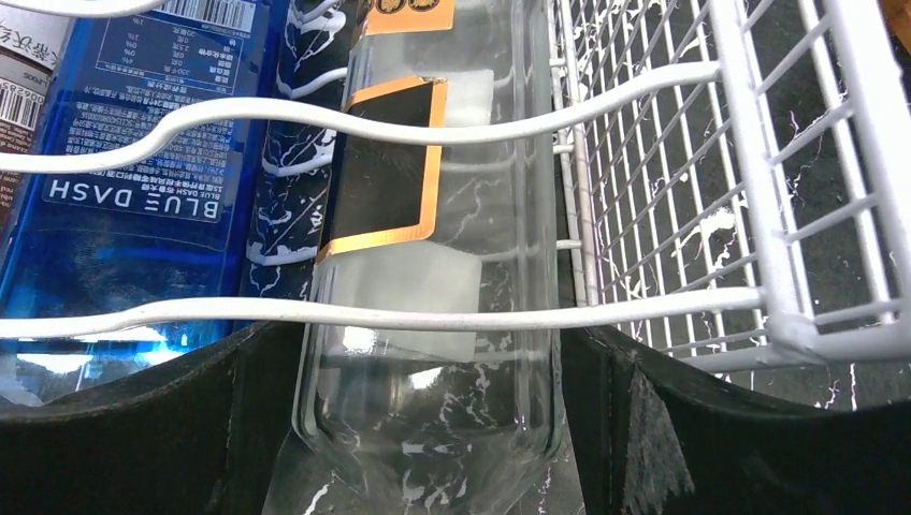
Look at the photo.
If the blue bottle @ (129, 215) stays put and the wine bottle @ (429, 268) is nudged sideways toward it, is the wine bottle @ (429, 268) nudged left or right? left
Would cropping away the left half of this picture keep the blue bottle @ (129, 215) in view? no
